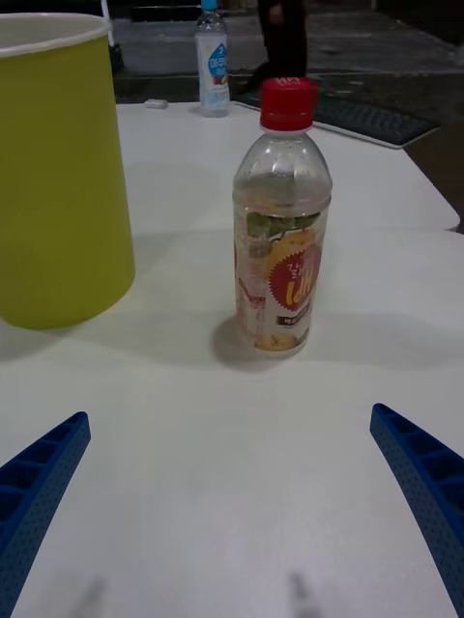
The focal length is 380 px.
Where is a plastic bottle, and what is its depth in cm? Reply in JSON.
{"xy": [282, 223], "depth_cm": 24.4}
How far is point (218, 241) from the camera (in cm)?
47.1
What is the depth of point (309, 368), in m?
0.325
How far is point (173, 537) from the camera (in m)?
0.230
